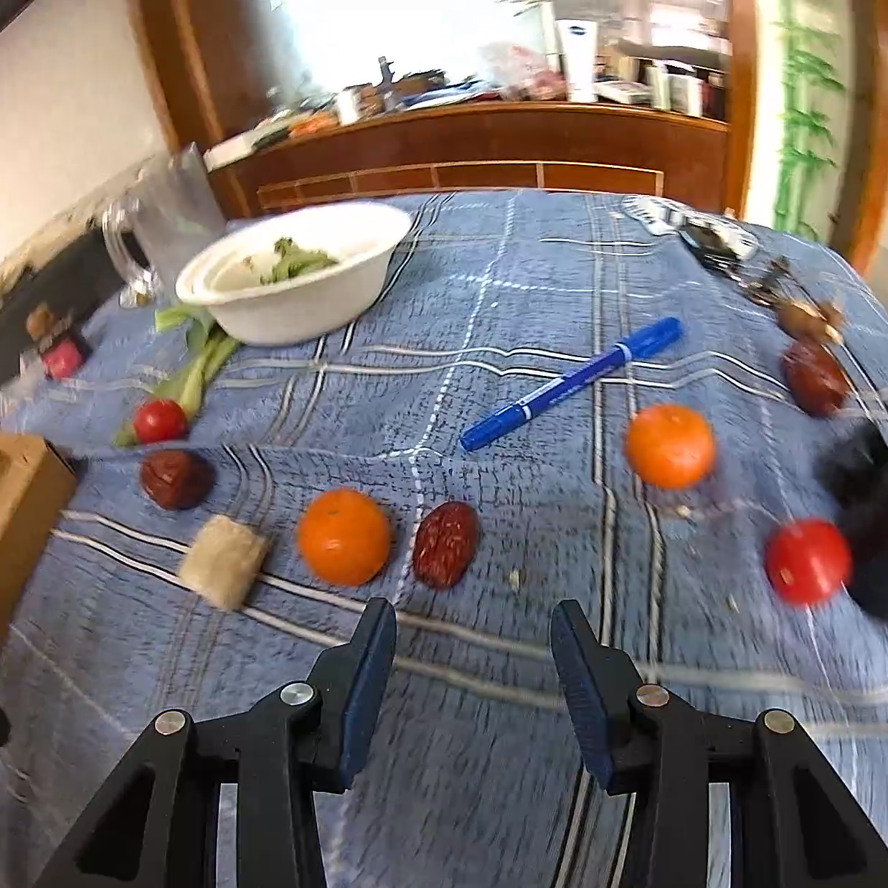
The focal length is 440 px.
Were the wrist camera rolled upside down about its lens axis, would the dried red date at (x=447, y=536) show up to the right or left of the tomato at (x=809, y=555)?
right

To slide the dried red date at (x=447, y=536) until it touches the tomato at (x=809, y=555), which way, left or right, must the dried red date at (x=447, y=536) be pushed as seen in the image?
right

